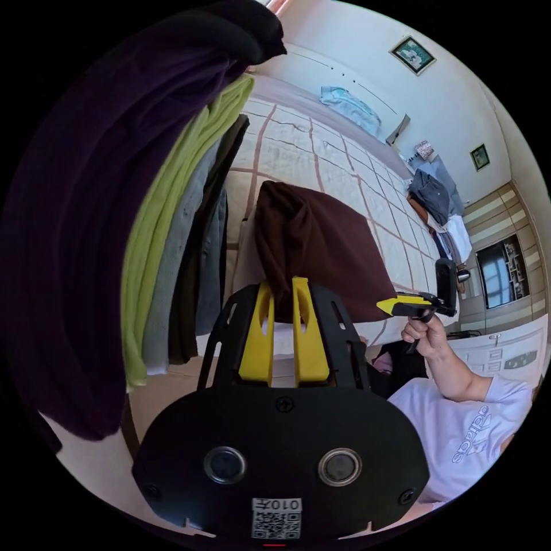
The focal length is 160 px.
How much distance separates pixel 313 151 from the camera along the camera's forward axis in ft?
1.45

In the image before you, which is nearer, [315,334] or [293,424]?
[293,424]

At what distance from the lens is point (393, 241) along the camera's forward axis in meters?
0.48

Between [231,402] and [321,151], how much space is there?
0.69 meters

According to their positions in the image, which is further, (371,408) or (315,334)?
(315,334)

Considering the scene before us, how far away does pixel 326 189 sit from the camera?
1.318ft

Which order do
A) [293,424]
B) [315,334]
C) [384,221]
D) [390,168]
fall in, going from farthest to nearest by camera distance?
[390,168], [384,221], [315,334], [293,424]

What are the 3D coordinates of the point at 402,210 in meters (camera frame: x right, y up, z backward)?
(0.630, 0.355, -0.629)

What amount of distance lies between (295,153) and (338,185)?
6.50 inches

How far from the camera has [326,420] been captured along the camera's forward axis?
4.0cm

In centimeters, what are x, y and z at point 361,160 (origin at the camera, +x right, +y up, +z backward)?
(41.6, 59.8, -60.7)

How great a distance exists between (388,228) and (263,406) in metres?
0.66

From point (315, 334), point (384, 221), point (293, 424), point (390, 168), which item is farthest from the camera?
point (390, 168)

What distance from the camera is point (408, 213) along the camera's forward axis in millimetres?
666

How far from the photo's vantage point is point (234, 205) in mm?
269

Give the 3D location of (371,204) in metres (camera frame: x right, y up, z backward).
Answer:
(0.336, 0.277, -0.487)

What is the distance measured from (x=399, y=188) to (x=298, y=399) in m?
1.23

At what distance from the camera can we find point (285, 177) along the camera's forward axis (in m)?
0.34

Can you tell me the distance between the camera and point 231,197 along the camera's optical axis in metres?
0.27

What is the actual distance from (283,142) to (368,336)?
0.59 meters

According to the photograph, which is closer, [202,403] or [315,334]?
[202,403]

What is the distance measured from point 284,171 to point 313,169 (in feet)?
0.39

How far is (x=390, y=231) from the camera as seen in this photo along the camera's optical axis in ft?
1.62
